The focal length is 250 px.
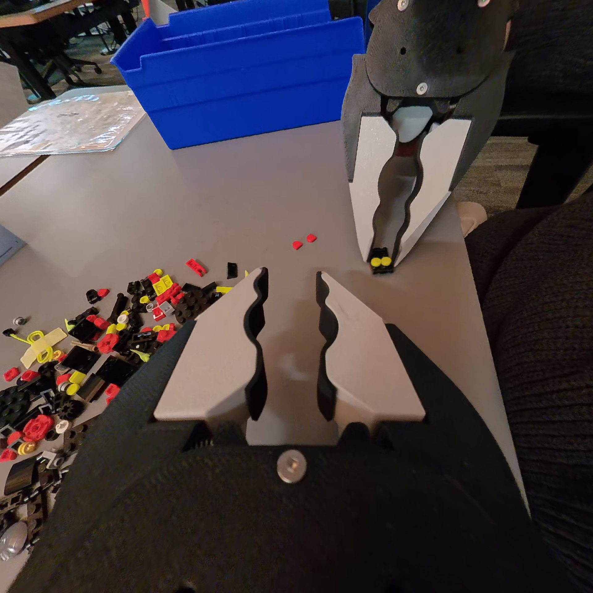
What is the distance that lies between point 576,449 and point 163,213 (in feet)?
1.197

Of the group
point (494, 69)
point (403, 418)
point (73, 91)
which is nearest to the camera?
point (403, 418)

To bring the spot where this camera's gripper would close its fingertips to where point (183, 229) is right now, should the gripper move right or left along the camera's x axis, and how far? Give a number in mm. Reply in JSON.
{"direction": "left", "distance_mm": 122}

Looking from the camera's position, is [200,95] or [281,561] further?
[200,95]

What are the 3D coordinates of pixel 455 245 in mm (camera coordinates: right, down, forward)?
(140, -45, 219)

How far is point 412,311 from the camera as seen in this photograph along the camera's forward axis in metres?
0.191

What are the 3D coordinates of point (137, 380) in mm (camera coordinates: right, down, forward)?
(-46, 24, 72)

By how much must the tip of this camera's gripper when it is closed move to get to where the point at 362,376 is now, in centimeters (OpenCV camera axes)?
(2.0, 3.8, -7.9)

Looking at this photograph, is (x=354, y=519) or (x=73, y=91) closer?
(x=354, y=519)

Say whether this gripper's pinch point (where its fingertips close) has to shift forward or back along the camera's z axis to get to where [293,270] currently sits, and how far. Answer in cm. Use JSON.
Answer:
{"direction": "forward", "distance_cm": 7.1}

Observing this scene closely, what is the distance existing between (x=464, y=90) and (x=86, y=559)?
23.3 centimetres

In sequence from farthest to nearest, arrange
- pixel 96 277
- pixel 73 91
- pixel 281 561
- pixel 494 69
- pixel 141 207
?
pixel 73 91 → pixel 141 207 → pixel 96 277 → pixel 494 69 → pixel 281 561

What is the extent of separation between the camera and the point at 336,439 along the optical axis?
151 millimetres

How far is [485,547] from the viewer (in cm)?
4.1

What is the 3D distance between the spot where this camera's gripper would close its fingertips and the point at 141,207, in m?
0.254

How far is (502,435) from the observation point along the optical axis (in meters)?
0.143

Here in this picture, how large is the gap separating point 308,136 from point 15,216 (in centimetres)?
39.3

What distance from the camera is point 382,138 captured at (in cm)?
16.7

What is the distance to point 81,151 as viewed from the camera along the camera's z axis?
391mm

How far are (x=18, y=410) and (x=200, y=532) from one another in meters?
0.229

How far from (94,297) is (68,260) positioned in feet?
0.245

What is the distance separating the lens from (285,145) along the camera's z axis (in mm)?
340

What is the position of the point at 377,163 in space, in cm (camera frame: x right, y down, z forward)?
(5.6, -9.2, 17.3)

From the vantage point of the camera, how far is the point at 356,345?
84mm

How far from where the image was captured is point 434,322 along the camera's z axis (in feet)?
0.604

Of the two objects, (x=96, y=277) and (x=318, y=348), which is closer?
(x=318, y=348)

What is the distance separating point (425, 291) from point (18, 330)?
0.350 m
